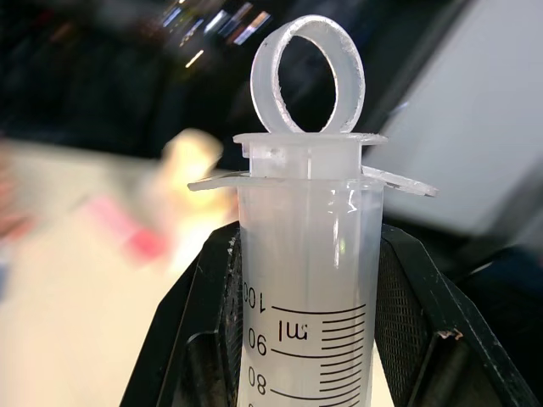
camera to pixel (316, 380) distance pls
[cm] Looks like 8.2cm.
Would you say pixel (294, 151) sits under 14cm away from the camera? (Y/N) Y
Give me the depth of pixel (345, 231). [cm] It's 7.7cm away.
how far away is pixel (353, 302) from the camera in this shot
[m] That's 0.080m.
